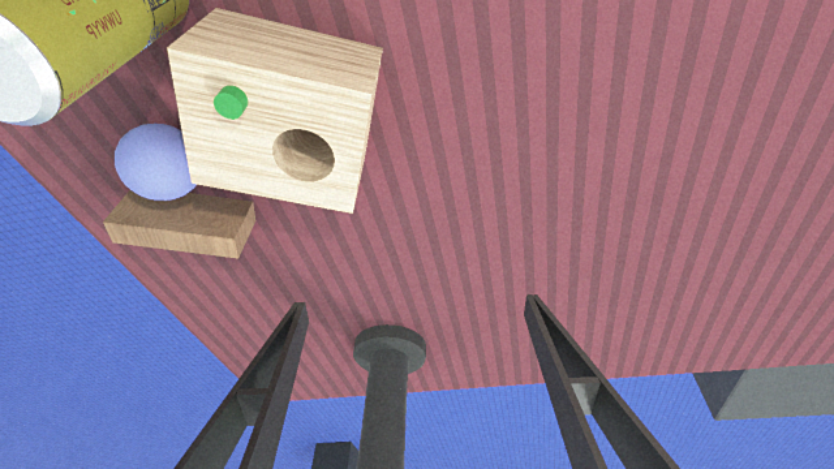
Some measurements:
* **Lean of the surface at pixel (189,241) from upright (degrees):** 89
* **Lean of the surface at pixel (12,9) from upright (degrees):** 0
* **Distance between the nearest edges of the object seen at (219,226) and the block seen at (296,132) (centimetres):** 6.9
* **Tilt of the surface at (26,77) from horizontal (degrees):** 0
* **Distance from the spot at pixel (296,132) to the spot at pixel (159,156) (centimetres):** 9.5
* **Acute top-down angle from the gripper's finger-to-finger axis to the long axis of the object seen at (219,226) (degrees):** 10
